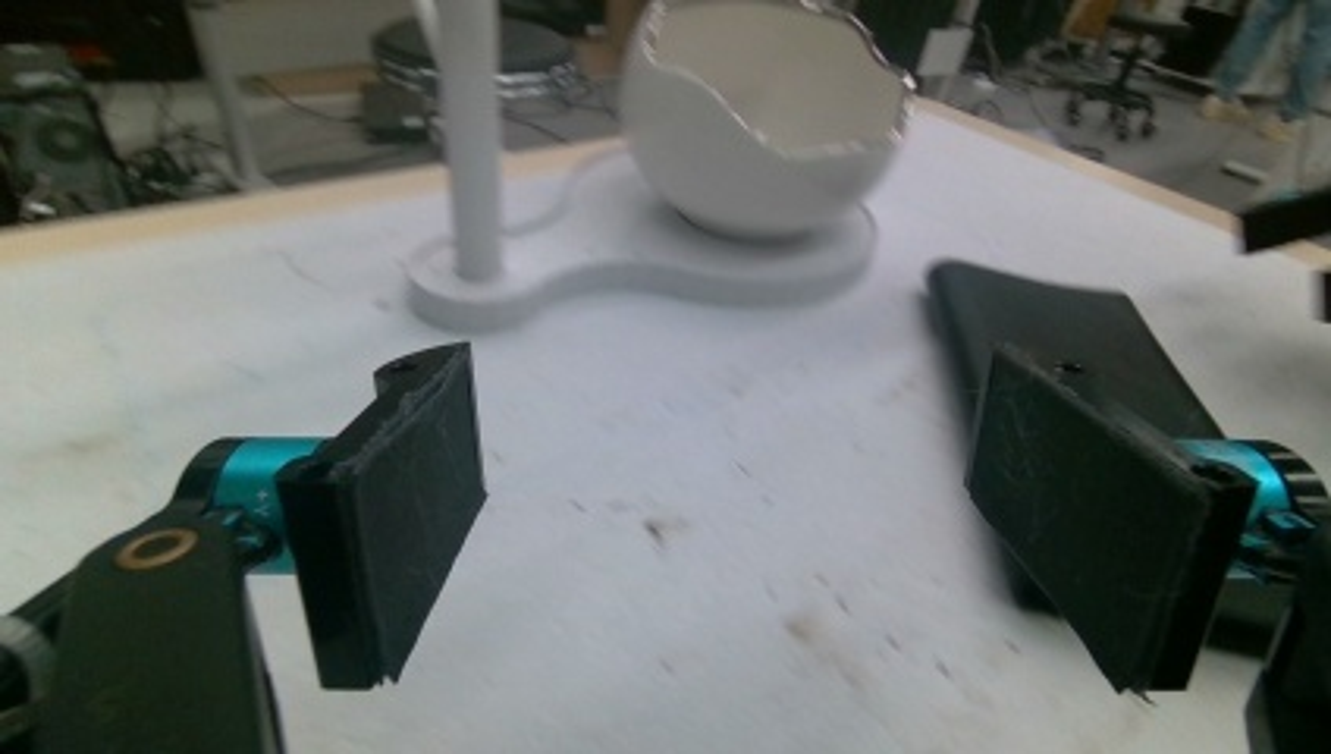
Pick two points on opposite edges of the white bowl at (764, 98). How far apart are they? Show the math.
Actual size ≈ 12.9 cm
Opposite edges: (623, 119), (905, 119)
Apparent size = 905 − 623 = 282 px
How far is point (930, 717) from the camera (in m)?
0.173
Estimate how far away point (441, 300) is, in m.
0.271
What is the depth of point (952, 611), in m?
0.199
